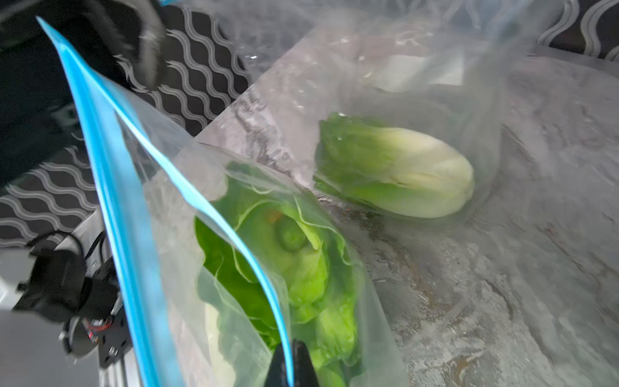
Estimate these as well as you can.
Need depth of the point at (419, 272) from the camera.
A: 21 centimeters
B: 32 centimeters
Answer: B
Depth of the chinese cabbages at (398, 170) from the viewer?
A: 20 centimeters
B: 69 centimeters
C: 30 centimeters
D: 46 centimeters
Answer: C
Less than 40 centimeters between the lens and the point at (356, 175)?
A: No
B: Yes
Answer: B
distance from camera to the point at (42, 376)?
A: 181 centimeters
B: 44 centimeters
C: 369 centimeters
D: 89 centimeters
Answer: B
Going by depth from the camera, is the point at (590, 291) the nearer one relative to the point at (557, 13)?
A: Yes
B: No
Answer: A
depth from camera for the point at (585, 244)
A: 51 centimeters
B: 28 centimeters
Answer: B
Estimate, in the real 3D scene, the distance from the chinese cabbages at (398, 170) to the point at (356, 175).
A: 5 centimeters
B: 10 centimeters
Answer: A
